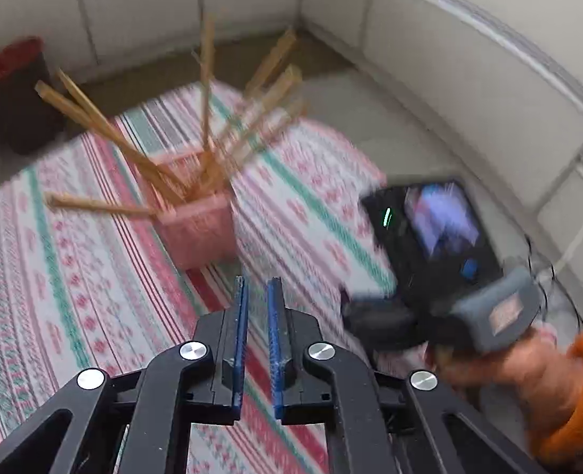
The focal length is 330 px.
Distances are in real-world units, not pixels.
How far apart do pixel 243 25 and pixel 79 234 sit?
1.100 meters

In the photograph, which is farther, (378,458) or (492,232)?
(492,232)

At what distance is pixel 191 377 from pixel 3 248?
432 mm

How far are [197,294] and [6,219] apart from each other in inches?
12.38

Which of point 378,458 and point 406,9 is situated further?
point 406,9

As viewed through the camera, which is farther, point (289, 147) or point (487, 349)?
point (289, 147)

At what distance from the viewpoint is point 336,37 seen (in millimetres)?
1044

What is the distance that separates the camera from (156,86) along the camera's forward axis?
0.940 meters

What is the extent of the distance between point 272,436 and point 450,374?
0.178 metres

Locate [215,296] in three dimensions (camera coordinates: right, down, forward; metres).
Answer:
(-0.075, 0.061, 0.322)

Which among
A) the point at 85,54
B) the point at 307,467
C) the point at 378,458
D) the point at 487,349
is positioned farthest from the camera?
the point at 85,54

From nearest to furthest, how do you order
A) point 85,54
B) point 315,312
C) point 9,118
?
point 315,312 → point 9,118 → point 85,54

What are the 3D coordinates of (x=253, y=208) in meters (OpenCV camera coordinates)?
(-0.044, -0.034, 0.382)

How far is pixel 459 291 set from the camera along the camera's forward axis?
0.163 meters

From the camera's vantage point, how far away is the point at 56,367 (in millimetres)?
255

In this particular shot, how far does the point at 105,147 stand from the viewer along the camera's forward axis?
40.3cm

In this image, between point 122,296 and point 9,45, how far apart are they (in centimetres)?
102.6

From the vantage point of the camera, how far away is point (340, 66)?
42.30 inches

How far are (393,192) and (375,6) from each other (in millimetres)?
931

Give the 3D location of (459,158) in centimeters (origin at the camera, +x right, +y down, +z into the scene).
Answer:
(49.8, -21.7, 85.7)

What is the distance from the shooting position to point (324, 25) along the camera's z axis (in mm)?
1050

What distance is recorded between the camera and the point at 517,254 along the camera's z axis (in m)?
0.695

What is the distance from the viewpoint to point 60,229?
339mm
